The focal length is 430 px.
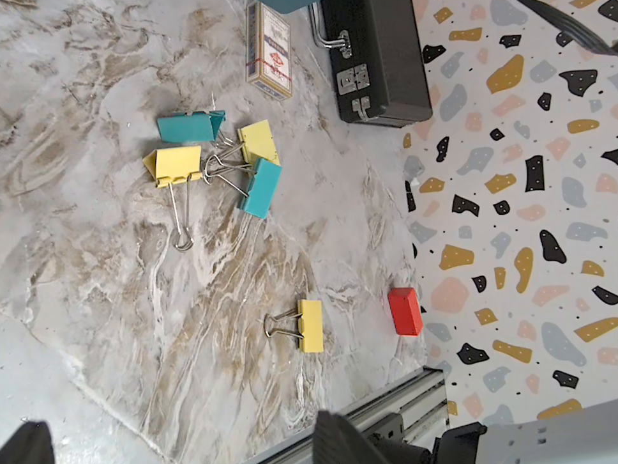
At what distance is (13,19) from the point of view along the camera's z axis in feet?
0.744

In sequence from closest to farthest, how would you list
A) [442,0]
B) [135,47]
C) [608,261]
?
[135,47] < [608,261] < [442,0]

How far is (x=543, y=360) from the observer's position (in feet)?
2.652

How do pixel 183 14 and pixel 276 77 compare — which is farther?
pixel 276 77

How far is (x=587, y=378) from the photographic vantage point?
785 millimetres

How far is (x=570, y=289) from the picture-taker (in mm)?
787

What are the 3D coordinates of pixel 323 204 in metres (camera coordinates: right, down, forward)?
(0.011, -0.032, 0.559)

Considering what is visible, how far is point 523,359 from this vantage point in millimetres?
820

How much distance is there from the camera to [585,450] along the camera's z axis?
17.14 inches

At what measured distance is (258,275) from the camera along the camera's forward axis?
1.418ft

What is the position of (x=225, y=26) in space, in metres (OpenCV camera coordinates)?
(-0.085, -0.197, 0.421)

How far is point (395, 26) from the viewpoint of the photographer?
2.134 ft

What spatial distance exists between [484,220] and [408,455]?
41.2cm

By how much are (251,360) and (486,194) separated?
0.562 m

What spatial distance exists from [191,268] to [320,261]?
8.55 inches

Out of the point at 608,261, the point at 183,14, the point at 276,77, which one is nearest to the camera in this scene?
the point at 183,14

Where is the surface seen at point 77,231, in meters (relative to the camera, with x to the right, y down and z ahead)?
(-0.155, 0.001, 0.260)

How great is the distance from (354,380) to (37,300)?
427mm

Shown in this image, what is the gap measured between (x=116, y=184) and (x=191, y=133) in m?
0.071

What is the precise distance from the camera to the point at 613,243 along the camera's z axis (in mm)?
760

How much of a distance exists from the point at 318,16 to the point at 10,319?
537mm

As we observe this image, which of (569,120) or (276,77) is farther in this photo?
(569,120)
